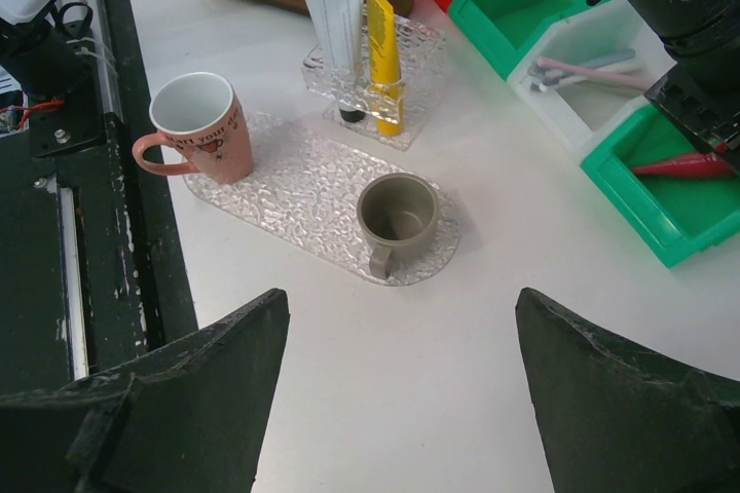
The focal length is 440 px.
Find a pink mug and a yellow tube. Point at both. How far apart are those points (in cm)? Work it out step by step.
Pink mug: at (196, 112), depth ≈ 39.0 cm
Yellow tube: at (383, 69), depth ≈ 37.6 cm
Offset in the image plane ≈ 16.9 cm
Depth offset = 39.0 - 37.6 = 1.4 cm
Distance = √(offset in the image plane² + depth offset²) = √(16.9² + 1.4²) = 17.0 cm
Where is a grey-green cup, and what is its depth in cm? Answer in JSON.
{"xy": [399, 202], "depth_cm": 39.2}
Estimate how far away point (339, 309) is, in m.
0.379
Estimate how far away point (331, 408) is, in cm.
34.3
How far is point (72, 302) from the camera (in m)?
0.380
